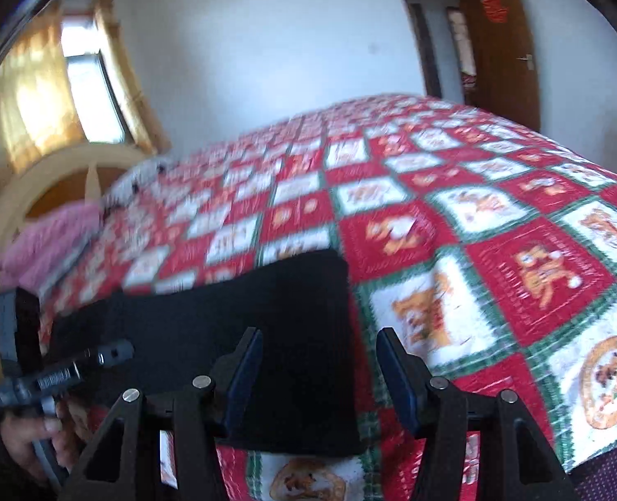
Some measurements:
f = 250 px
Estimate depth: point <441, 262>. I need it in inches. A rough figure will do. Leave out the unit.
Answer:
6
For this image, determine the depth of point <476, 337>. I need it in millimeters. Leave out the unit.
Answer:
114
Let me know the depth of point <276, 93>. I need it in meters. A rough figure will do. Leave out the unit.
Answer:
1.99
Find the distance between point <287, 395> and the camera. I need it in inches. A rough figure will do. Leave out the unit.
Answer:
5
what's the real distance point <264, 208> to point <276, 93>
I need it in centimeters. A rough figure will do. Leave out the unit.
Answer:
214
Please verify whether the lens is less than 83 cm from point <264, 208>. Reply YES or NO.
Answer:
YES.
